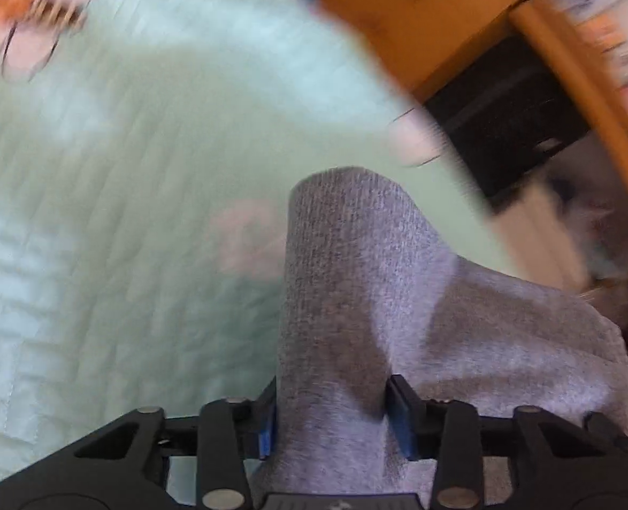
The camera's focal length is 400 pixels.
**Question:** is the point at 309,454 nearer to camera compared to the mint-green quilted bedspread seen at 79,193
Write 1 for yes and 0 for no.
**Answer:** 1

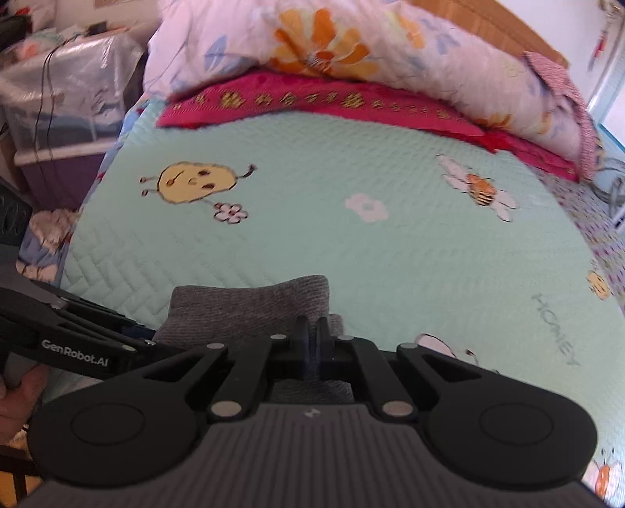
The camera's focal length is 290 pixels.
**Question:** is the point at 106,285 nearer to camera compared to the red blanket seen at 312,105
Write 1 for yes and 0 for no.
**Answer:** 1

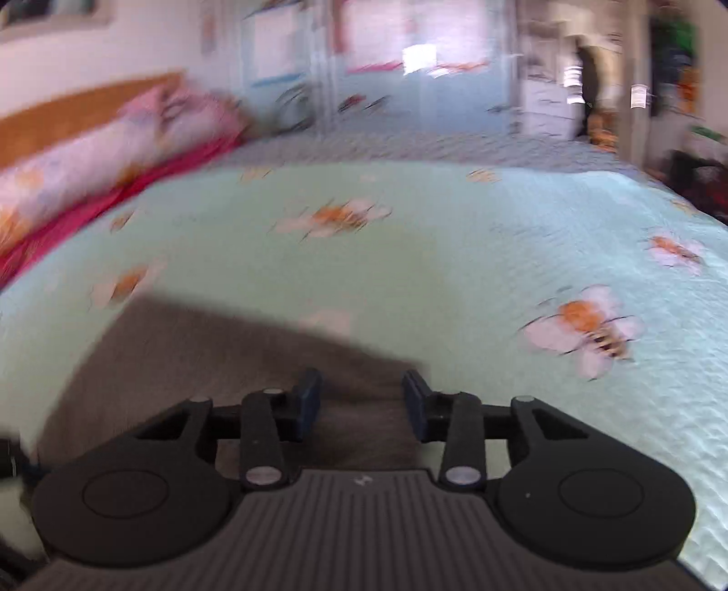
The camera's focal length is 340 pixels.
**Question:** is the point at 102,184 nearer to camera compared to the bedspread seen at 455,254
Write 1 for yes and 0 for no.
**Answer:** 0

